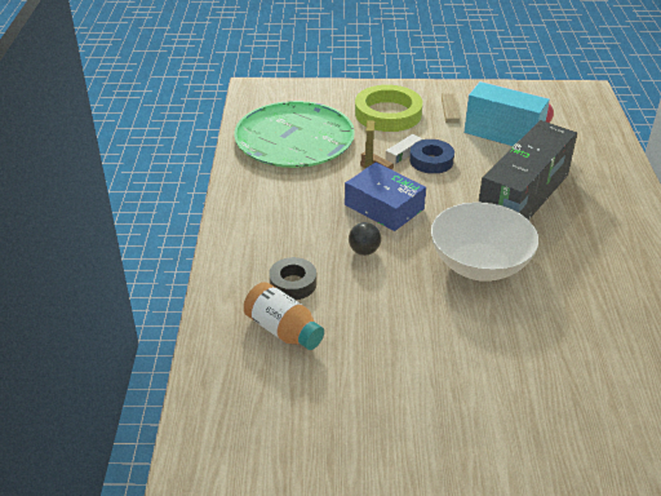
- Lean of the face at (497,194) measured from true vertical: 0°
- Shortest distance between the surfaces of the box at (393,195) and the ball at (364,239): 1.5 inches
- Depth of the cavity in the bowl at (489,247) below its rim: 1.8 inches
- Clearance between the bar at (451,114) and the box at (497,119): 0.7 inches
